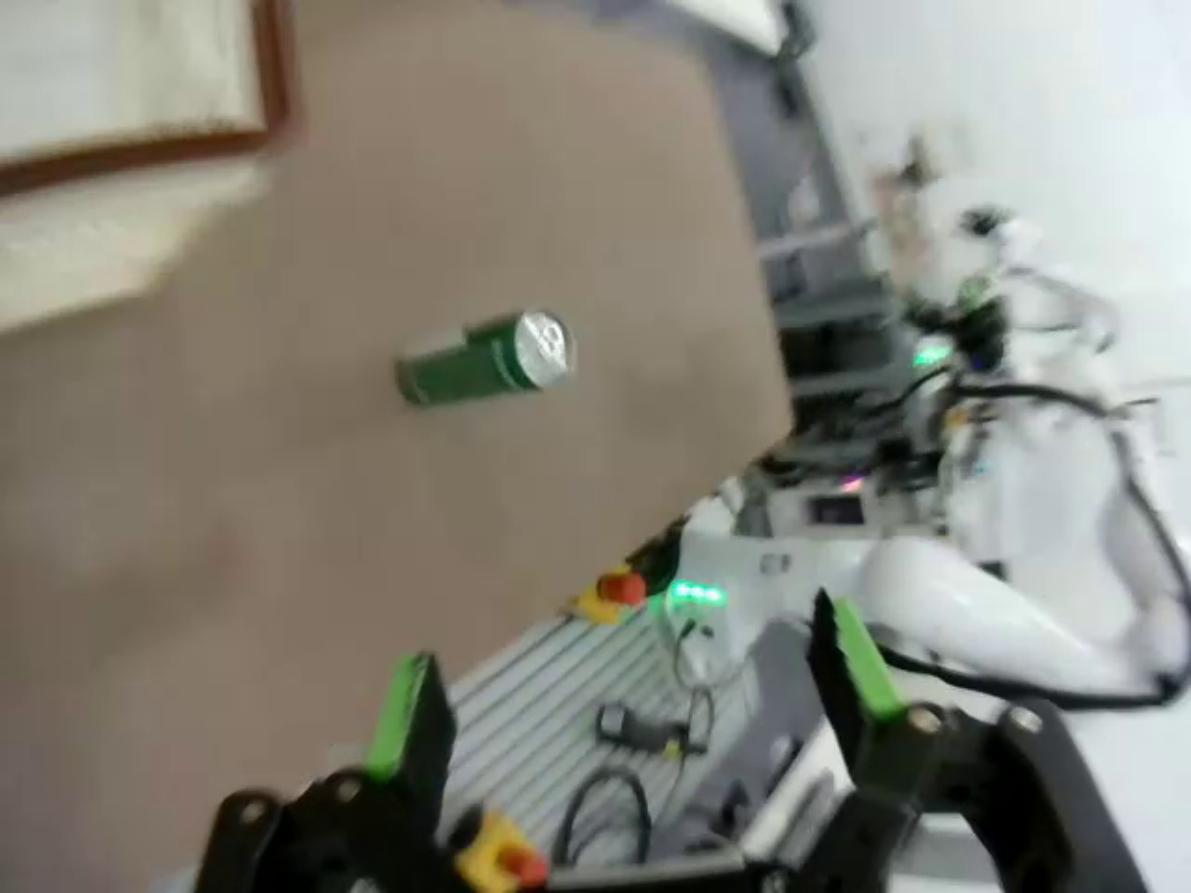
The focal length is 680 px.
- What's the depth to the green can?
Options: 735 millimeters | 394 millimeters
- 394 millimeters
- Set the gripper width for the green can: how wide is it?
Options: 80 millimeters | 46 millimeters
- 46 millimeters
